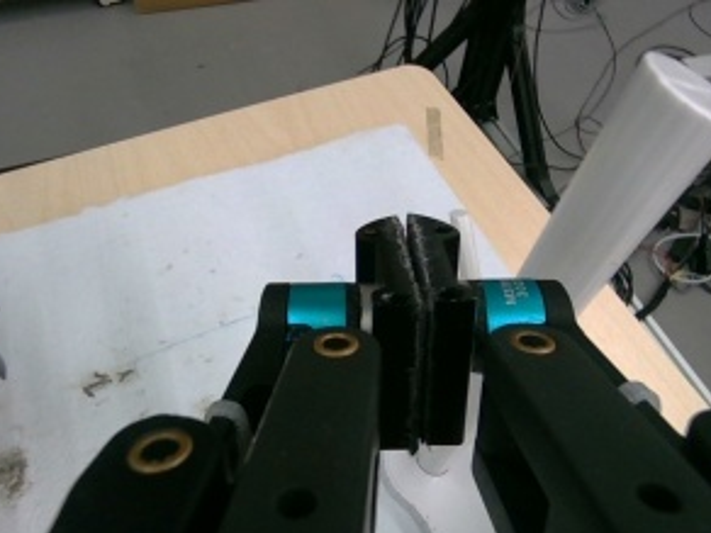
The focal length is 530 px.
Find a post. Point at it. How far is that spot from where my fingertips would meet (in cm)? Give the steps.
Where the fingertips would meet: pixel (401, 322), depth ≈ 11.2 cm
Post: pixel (629, 166), depth ≈ 9.7 cm
Forward = object depth − fingertip depth = 9.7 − 11.2 = -1.5 cm
Right of the fingertips ≈ 4.1 cm
Down from the fingertips ≈ -3.0 cm
Straight-line distance = √(forward² + right² + down²) = √((-1.5)² + 4.1² + (-3.0)²) = 5.3 cm
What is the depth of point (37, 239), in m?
0.376
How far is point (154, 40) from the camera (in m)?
1.474
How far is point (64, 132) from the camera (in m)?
1.276
